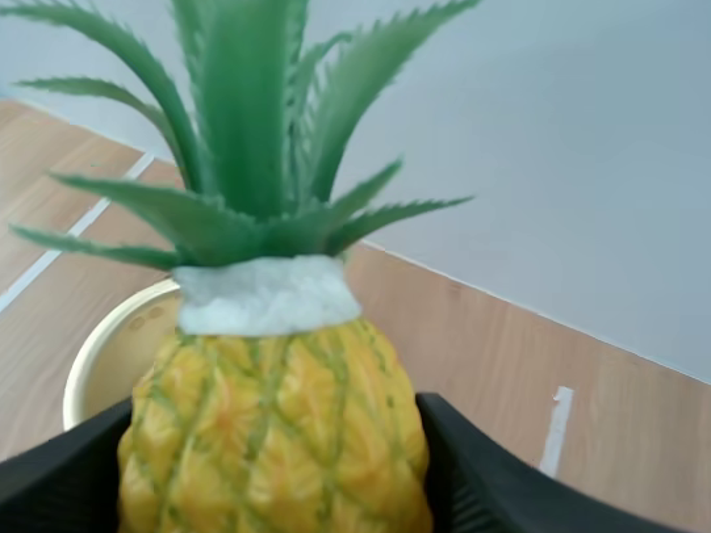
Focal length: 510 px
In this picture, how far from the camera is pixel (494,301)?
461 millimetres
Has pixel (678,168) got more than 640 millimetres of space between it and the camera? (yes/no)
No
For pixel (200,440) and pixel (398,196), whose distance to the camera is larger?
Pixel (398,196)
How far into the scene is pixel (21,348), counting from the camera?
403 millimetres
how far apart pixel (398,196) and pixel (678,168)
187 millimetres
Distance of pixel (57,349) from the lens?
404 millimetres
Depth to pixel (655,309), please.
388 millimetres
